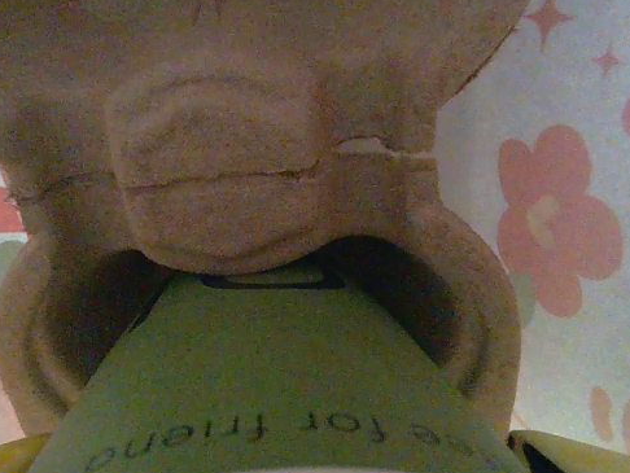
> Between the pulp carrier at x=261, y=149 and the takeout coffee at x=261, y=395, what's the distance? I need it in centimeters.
3.6
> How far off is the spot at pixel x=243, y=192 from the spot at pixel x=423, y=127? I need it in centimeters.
2.9
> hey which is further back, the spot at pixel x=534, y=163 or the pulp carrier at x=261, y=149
spot at pixel x=534, y=163
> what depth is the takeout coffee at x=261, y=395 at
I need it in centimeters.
5.8
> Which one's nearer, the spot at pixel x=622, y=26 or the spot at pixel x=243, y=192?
spot at pixel x=243, y=192
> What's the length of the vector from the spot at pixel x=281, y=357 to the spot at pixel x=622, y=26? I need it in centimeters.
10.2
